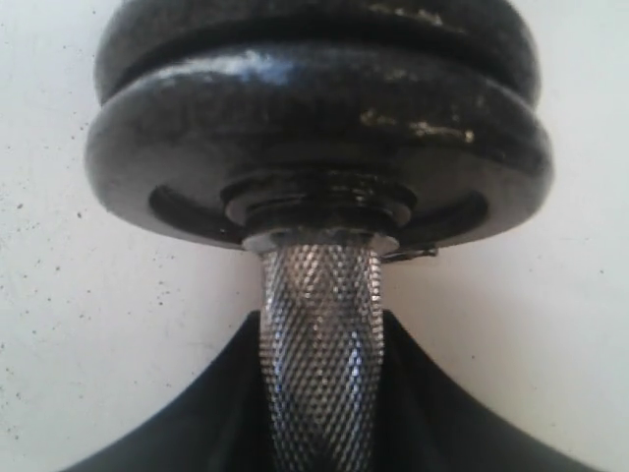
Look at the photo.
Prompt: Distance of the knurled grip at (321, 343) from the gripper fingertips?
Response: 1.6 inches, roughly.

